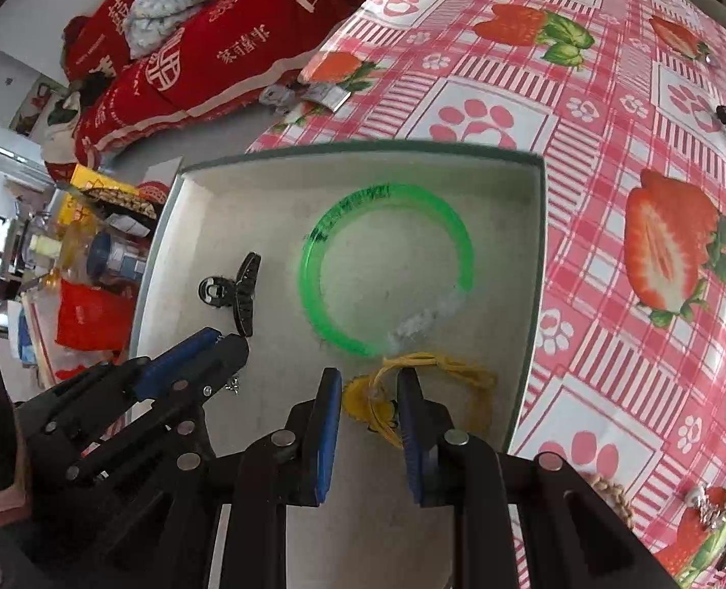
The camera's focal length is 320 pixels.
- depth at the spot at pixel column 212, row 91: 88 centimeters
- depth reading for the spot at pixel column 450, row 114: 15 centimeters
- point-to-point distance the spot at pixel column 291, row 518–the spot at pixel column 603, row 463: 15 centimeters
